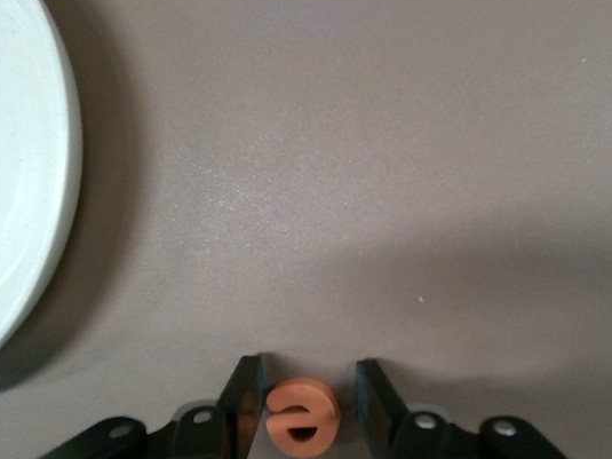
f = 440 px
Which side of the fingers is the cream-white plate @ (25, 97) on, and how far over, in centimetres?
The side-to-side move that centers the gripper on the cream-white plate @ (25, 97) is 11.2 cm left.
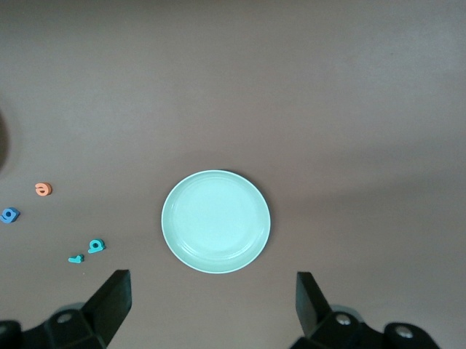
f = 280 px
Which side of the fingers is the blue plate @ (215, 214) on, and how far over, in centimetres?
The side-to-side move that centers the gripper on the blue plate @ (215, 214) is 2.1 cm left.
